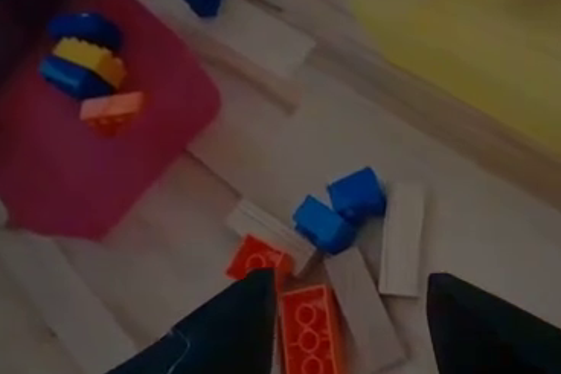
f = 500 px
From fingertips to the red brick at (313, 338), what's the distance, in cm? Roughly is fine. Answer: Around 21 centimeters.
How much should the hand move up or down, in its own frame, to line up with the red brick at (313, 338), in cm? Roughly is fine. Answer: Down by 13 centimeters.
